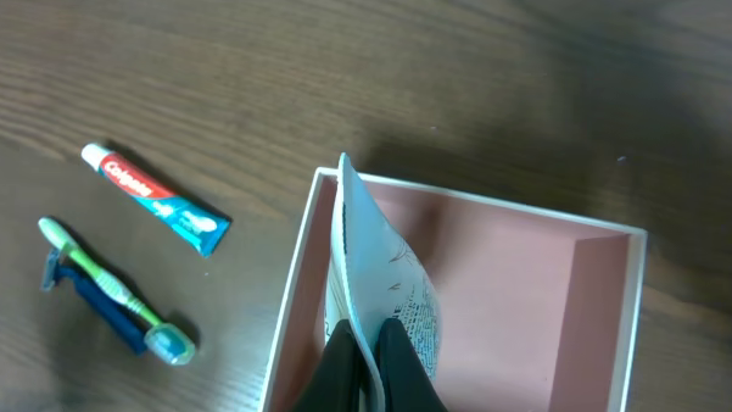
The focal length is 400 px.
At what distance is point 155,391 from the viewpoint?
0.323 metres

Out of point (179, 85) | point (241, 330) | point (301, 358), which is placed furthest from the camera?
point (179, 85)

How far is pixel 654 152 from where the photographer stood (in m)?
0.308

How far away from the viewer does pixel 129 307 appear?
12.88 inches

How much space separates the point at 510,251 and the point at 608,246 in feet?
0.238

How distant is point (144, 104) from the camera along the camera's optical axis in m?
0.361

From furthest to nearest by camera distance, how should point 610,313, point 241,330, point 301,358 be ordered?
point 241,330 > point 301,358 > point 610,313

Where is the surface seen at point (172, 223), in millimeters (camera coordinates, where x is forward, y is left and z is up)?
(328, 161, -15)

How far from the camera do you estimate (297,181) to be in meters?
0.336

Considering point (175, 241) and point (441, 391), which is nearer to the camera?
point (441, 391)

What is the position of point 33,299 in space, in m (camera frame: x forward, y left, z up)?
(0.345, 0.293, -0.082)

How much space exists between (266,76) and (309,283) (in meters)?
0.195

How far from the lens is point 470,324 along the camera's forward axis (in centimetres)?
30.4

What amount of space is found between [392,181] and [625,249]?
0.457 feet

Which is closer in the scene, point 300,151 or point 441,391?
point 441,391

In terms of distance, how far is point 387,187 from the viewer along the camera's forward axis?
0.249m

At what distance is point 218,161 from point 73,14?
8.62 inches

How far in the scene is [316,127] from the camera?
13.42 inches

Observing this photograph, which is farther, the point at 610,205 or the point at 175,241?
the point at 175,241

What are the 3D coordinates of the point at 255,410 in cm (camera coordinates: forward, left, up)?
(31.3, 8.9, -16.3)

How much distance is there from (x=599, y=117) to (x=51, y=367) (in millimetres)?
503

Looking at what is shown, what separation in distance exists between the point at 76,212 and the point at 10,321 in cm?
10.9

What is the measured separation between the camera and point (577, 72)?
32.3 centimetres
